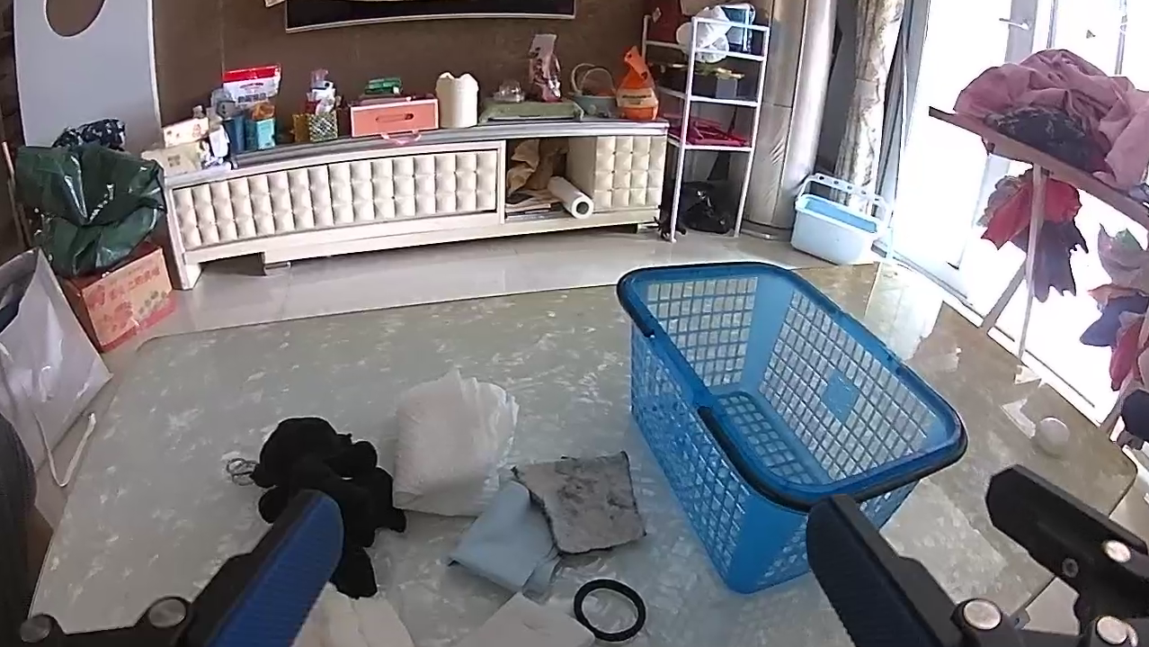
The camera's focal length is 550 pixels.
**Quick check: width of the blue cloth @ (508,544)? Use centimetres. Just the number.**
6.3

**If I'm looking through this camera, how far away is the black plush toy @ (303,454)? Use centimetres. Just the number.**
36.7

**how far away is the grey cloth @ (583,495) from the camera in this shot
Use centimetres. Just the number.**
40.6

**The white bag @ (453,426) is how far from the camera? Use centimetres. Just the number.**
41.3

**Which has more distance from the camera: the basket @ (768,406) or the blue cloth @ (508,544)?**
basket

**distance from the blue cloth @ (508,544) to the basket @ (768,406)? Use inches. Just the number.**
11.1

